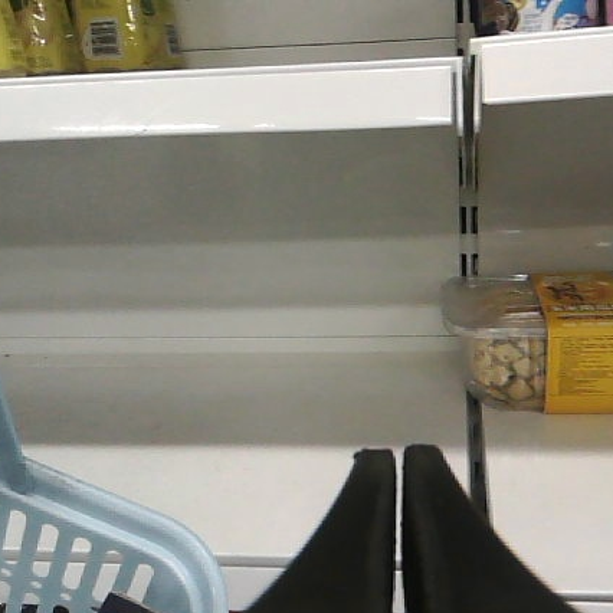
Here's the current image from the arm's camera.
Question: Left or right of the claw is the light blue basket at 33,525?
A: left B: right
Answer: A

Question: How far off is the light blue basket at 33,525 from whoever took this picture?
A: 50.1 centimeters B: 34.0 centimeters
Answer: B

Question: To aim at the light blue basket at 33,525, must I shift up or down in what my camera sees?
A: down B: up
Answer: A

